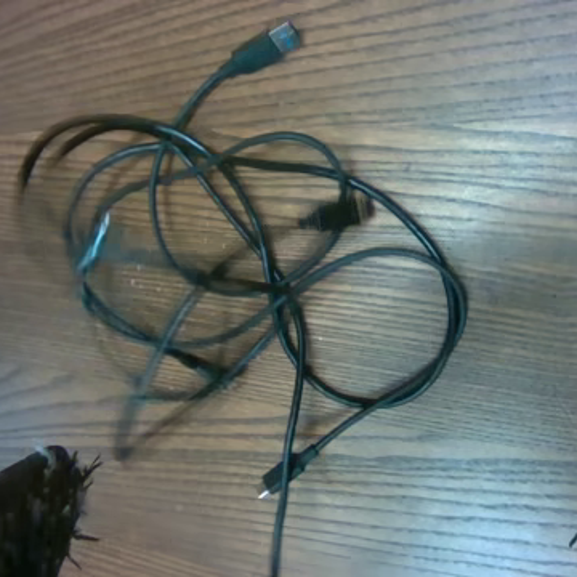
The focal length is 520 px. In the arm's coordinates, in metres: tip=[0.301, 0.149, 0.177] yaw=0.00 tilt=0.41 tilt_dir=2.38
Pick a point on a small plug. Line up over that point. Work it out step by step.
Small plug: pixel (338, 215)
Where the gripper would land: (455, 302)
Offset right in the picture ≈ -0.065 m
Offset up in the picture ≈ 0.043 m
Picture right, in the arm's axes = (cos(yaw), sin(yaw)) = (cos(0.00), sin(0.00)) = (1.000, 0.000)
Picture up, in the arm's axes = (-sin(yaw), cos(yaw)) = (0.000, 1.000)
Move = offset right × picture right + offset up × picture up = -0.065 × (1.000, 0.000) + 0.043 × (0.000, 1.000) = (-0.065, 0.043) m
Goal = tip + move = (0.301, 0.149) + (-0.065, 0.043) = (0.236, 0.192) m
Length of the move = √((-0.065)² + 0.043²) = 0.078 m
Already lined up (within 0.02 m)? 0.078 ≥ 0.02, so no
